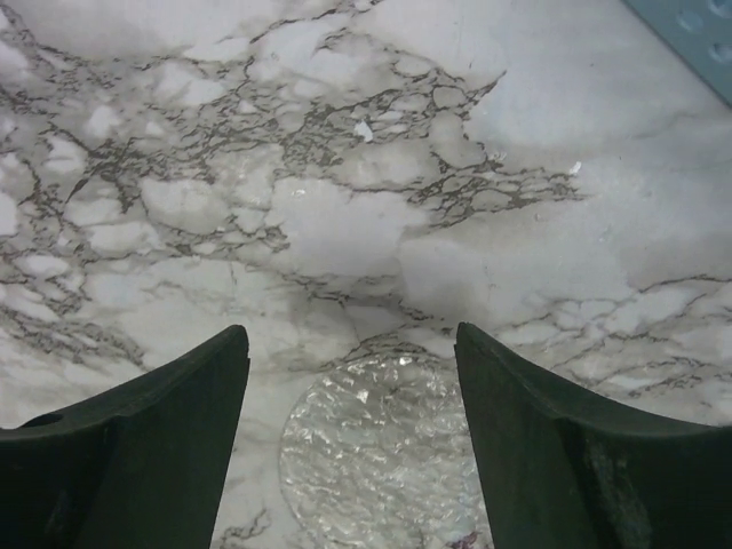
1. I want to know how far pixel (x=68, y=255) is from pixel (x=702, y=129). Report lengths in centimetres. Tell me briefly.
In the real scene, pixel (x=68, y=255) and pixel (x=702, y=129) are separated by 27.2 centimetres, point to point.
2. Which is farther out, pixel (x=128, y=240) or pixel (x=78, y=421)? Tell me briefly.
Of pixel (x=128, y=240) and pixel (x=78, y=421), the one sitting further away is pixel (x=128, y=240).
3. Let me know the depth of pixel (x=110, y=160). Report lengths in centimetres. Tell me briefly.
The z-distance from the camera to pixel (x=110, y=160) is 19.2 centimetres.
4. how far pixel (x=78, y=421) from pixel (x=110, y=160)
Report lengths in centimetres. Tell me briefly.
The estimated distance from pixel (x=110, y=160) to pixel (x=78, y=421) is 15.3 centimetres.
